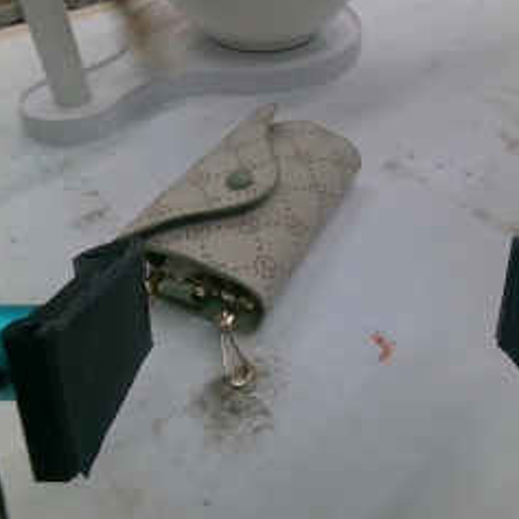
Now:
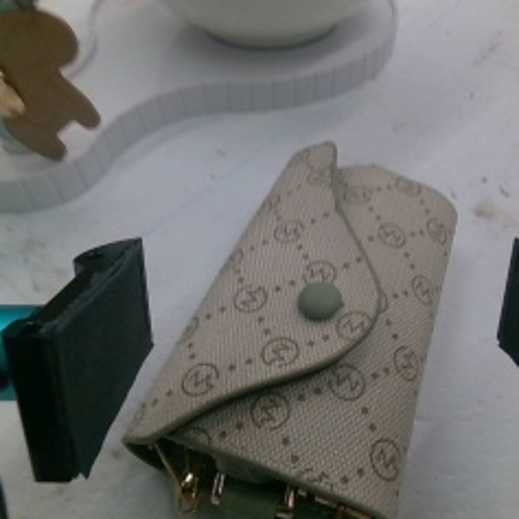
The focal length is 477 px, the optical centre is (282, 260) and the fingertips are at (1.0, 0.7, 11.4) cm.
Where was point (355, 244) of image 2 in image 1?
[272, 155]
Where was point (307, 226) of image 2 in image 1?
[244, 145]
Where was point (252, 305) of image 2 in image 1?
[200, 182]
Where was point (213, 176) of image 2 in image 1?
[200, 132]
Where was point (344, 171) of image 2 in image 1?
[283, 123]
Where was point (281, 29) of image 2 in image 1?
[266, 36]
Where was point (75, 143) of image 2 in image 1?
[106, 101]
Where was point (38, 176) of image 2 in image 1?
[77, 119]
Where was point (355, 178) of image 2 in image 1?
[288, 125]
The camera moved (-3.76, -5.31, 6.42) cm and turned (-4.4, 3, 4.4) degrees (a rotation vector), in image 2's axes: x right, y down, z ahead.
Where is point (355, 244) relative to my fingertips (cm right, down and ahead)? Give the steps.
In image 1: (272, 155)
Lens distortion: small
With the camera's turn undone = (272, 155) rotated by (4.4, -3, -4.4) degrees = (237, 118)
Parallax in y = 118 - 244 = -126 px
Pixels from centre = 118 - 260 = -142 px
Depth = (focal length * move down - pixels from centre * move ahead) / parallax = (477 * (-5.31) - (-142) * 6.42) / (-126) = (-2532.87 - (-911.64)) / (-126) = -1621.23 / (-126) = 12.9 cm
Right of the camera = (x - centre x) * depth / focal length = (355 - 282) * 12.9 / 477 = 2.0 cm
Down from the camera = (y - centre y) * depth / focal length = (244 - 260) * 12.9 / 477 = -0.4 cm
From the fingertips = (right, down, depth) - fingertips = (2.0, -0.4, 12.9) - (1.0, 0.7, 11.4) = (1.0, -1.1, 1.5) cm
If I closed now, would that point be between the fingertips? no
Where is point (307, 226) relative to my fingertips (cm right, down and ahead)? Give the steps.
In image 1: (244, 145)
Lens distortion: small
With the camera's turn undone = (244, 145) rotated by (4.4, -3, -4.4) degrees = (207, 109)
Parallax in y = 109 - 226 = -117 px
Pixels from centre = 109 - 260 = -151 px
Depth = (focal length * move down - pixels from centre * move ahead) / parallax = (477 * (-5.31) - (-151) * 6.42) / (-117) = (-2532.87 - (-969.42)) / (-117) = -1563.45 / (-117) = 13.4 cm
Right of the camera = (x - centre x) * depth / focal length = (307 - 282) * 13.4 / 477 = 0.7 cm
Down from the camera = (y - centre y) * depth / focal length = (226 - 260) * 13.4 / 477 = -1.0 cm
From the fingertips = (right, down, depth) - fingertips = (0.7, -1.0, 13.4) - (1.0, 0.7, 11.4) = (-0.3, -1.7, 2.0) cm
If I closed now, would that point be between the fingertips? no
